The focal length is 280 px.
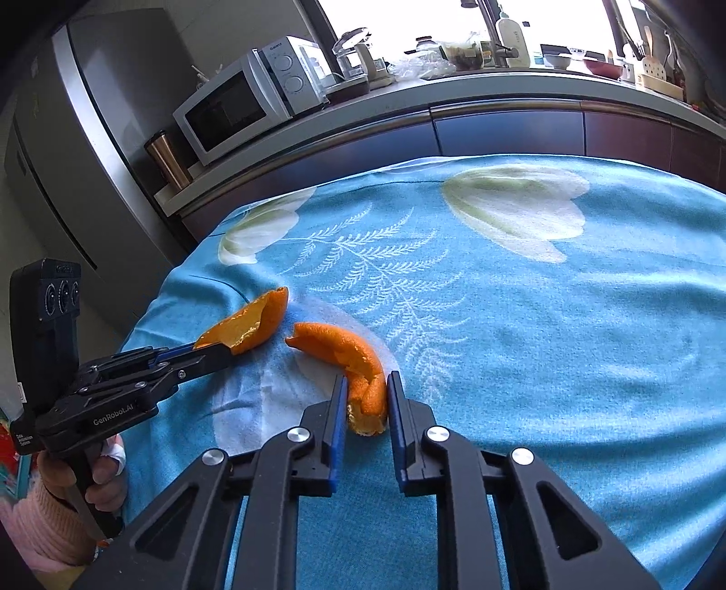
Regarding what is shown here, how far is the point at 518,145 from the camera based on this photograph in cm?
42.5

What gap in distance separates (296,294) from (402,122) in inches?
17.43

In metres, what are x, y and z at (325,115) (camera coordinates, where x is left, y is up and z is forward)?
(0.078, 0.390, 0.443)

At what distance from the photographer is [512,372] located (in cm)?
11.7

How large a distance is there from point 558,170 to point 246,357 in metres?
0.307

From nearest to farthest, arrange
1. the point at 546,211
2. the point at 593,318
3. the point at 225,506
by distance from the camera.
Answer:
the point at 225,506
the point at 593,318
the point at 546,211

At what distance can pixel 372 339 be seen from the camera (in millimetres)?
159

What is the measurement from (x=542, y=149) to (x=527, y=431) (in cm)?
58.9

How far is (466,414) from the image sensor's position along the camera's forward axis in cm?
11.3

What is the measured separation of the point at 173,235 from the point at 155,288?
22.8 cm

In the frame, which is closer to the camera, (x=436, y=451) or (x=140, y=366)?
(x=436, y=451)

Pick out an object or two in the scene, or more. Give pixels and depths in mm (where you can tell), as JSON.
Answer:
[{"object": "microwave", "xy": [240, 105], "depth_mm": 557}, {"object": "steel fridge", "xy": [91, 135]}, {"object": "long peel", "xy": [249, 322], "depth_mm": 181}]

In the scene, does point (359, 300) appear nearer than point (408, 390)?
No

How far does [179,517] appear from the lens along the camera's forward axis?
0.147 ft

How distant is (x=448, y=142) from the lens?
1.502 feet

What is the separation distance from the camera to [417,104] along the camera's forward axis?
409 mm

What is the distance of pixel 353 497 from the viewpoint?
10.5cm

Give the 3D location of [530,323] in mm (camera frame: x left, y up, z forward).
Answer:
(-87, -5, 128)
